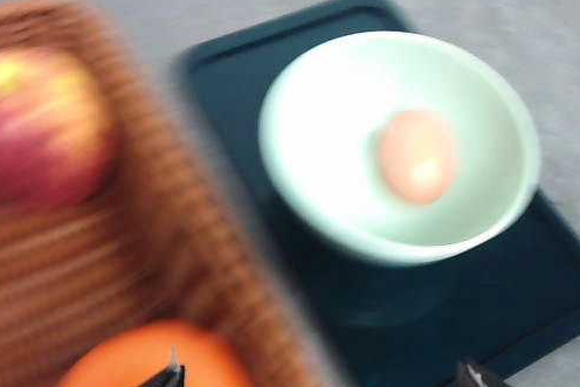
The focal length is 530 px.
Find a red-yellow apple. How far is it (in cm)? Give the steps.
Position in the image: (26, 122)
Edges: (23, 49), (30, 204)
Apparent span = √((30 − 23)² + (204 − 49)²) = 155 px
Actual span ≈ 7.3 cm
Distance from the camera = focal length × actual span / apparent span = 530 × 7.3 / 155 = 25.0 cm
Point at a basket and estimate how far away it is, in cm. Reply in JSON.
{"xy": [39, 285], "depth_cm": 27.0}
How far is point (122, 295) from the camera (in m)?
0.273
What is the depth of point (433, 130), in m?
0.314
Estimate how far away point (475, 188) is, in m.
0.300
